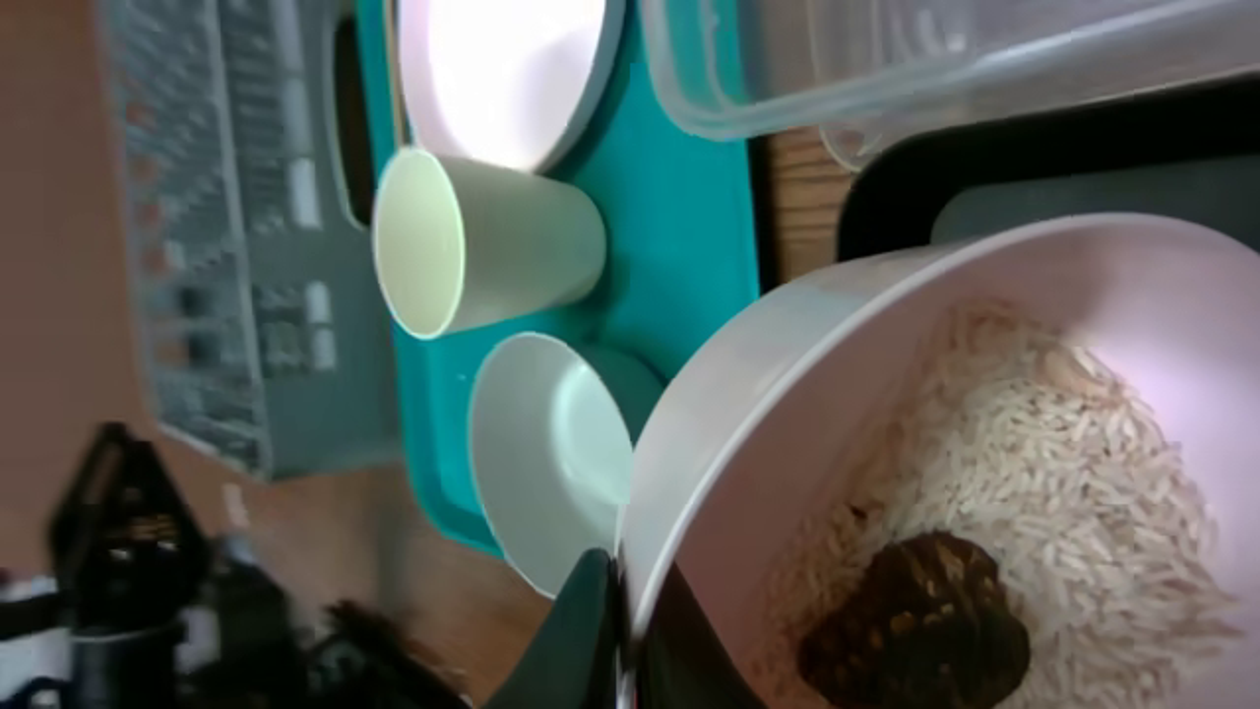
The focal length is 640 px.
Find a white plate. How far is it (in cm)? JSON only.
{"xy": [504, 60], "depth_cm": 34.0}
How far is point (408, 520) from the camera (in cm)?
50.5
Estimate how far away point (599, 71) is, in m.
0.27
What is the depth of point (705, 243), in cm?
26.0
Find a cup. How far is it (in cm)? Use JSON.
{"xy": [487, 233], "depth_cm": 24.4}
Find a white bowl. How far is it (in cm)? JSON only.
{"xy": [562, 402], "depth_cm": 32.8}
